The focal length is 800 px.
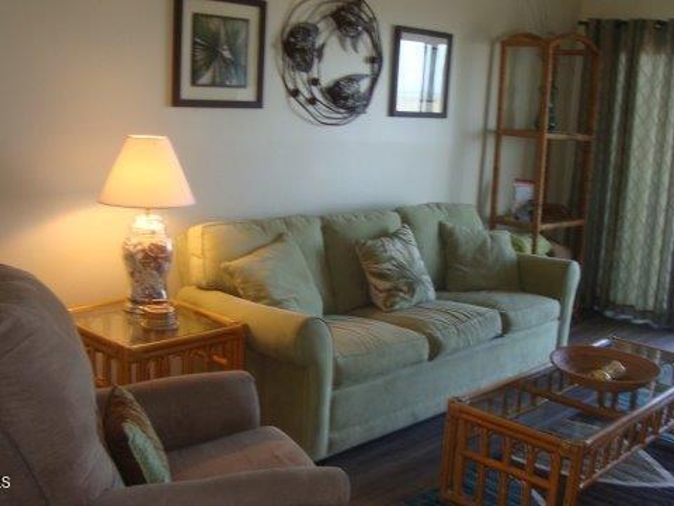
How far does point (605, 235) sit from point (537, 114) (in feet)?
3.22

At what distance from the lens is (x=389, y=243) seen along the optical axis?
3.87m

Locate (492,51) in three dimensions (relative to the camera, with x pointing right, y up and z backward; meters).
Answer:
(0.99, 1.28, -5.04)

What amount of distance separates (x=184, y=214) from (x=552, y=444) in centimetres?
191

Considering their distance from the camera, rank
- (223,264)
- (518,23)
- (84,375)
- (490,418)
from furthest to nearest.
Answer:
(518,23) > (223,264) > (490,418) > (84,375)

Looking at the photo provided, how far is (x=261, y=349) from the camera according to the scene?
119 inches

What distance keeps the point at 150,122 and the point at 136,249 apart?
649 millimetres

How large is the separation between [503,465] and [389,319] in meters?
1.10

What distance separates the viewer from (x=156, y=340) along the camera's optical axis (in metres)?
2.85

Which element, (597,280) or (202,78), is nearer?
(202,78)

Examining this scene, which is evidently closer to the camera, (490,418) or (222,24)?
(490,418)

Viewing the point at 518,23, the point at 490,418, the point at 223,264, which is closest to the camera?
the point at 490,418

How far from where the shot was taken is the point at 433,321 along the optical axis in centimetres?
354

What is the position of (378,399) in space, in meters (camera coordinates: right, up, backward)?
(0.17, -0.59, -3.23)

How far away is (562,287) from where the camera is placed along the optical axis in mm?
4284

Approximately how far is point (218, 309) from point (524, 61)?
3098mm

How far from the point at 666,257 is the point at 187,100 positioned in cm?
347

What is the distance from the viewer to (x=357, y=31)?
4.12m

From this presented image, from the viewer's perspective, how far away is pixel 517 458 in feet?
10.5

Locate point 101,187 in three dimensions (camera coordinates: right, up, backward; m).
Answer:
(-0.97, 0.27, -3.31)

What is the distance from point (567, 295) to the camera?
4.32 m

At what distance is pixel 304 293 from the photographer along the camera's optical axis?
3425mm

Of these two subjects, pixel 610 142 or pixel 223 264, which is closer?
pixel 223 264
